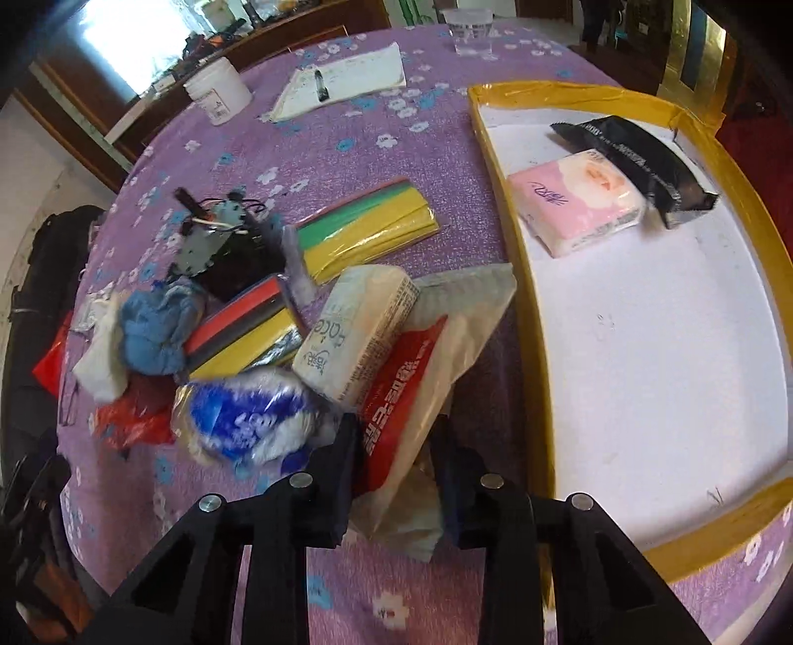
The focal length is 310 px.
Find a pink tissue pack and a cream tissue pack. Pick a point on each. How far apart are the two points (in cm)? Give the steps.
Pink tissue pack: at (580, 198), depth ≈ 12.9 cm
Cream tissue pack: at (357, 327), depth ≈ 12.6 cm
Offset in the image plane ≈ 13.7 cm
Depth offset = 12.9 − 12.6 = 0.3 cm
Total distance = √(offset in the image plane² + depth offset²) = √(13.7² + 0.3²) = 13.7 cm
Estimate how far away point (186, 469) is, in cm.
16.4
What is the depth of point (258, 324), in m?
0.161
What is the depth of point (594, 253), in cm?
14.2
